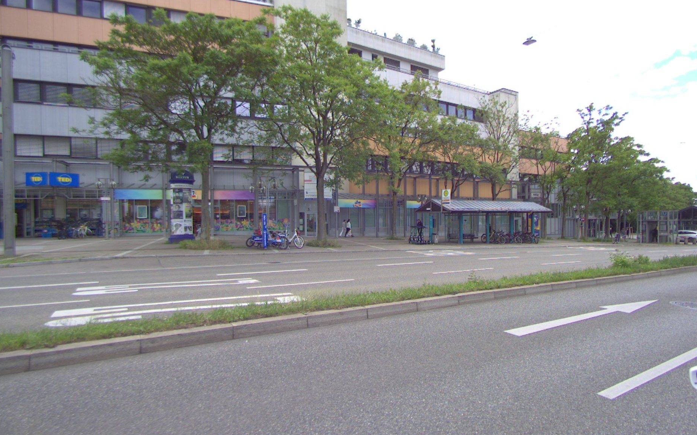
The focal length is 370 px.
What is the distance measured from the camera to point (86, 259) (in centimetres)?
1379

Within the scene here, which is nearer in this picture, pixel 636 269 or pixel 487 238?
pixel 636 269

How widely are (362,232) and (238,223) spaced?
459 inches

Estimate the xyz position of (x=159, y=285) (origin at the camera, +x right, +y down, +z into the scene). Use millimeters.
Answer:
(-4343, 1512, 8480)

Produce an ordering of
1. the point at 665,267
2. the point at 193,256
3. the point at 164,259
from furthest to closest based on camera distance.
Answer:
the point at 193,256, the point at 164,259, the point at 665,267

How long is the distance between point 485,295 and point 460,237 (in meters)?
23.7

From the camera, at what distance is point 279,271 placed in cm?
1121

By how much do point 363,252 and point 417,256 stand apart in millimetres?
3320

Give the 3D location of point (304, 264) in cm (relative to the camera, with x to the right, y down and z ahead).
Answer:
(-163, 166, 1372)

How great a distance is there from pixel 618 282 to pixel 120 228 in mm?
30644

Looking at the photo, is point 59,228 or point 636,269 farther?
point 59,228

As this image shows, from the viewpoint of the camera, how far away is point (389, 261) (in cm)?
1478

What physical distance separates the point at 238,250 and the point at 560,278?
13.7 m

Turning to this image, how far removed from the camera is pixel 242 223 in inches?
1247

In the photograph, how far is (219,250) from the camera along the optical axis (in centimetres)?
1700

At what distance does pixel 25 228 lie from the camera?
2897 centimetres

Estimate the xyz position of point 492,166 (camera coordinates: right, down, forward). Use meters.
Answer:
(12.26, -4.12, 31.49)

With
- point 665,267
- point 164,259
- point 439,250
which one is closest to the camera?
point 665,267

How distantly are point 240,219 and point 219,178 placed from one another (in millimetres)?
3718

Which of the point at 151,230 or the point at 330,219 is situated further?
the point at 330,219

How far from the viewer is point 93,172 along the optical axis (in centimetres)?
2816

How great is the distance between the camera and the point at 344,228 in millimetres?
33196

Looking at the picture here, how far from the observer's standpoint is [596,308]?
6488 millimetres
